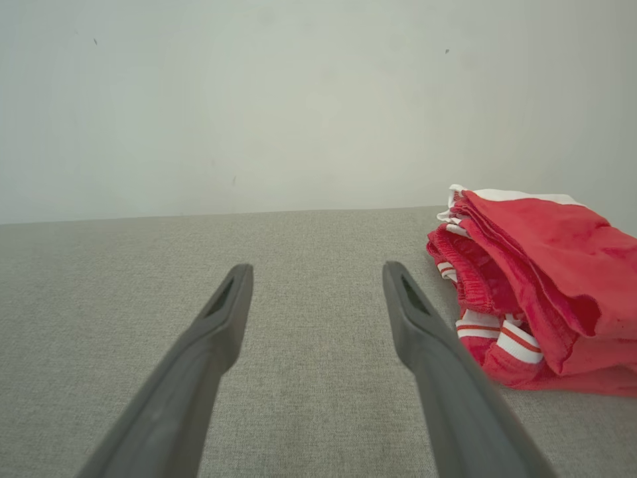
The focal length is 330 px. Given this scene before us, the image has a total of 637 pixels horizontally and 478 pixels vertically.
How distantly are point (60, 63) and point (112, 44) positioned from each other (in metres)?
0.101

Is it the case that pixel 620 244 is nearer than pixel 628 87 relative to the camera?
Yes

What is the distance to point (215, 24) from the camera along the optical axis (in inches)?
21.10

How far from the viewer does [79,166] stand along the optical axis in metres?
0.640

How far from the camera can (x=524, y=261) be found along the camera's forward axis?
0.647 feet

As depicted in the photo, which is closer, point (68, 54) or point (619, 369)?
point (619, 369)

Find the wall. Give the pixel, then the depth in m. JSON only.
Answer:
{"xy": [236, 99], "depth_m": 0.585}

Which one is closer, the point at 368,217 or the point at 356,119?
the point at 368,217

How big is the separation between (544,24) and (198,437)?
71.3 centimetres

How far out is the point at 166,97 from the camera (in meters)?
0.586

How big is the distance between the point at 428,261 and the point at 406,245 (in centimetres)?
4.0

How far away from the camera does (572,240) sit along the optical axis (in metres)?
0.234

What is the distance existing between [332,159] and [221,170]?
0.215m

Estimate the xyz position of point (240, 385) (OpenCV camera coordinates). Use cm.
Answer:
(-5.3, 9.9, 21.3)

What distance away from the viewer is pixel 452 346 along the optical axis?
2.90 inches

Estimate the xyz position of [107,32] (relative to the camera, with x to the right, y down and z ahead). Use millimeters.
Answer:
(-342, -334, 544)

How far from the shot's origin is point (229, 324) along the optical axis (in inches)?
3.22

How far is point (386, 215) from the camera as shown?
1.473 ft
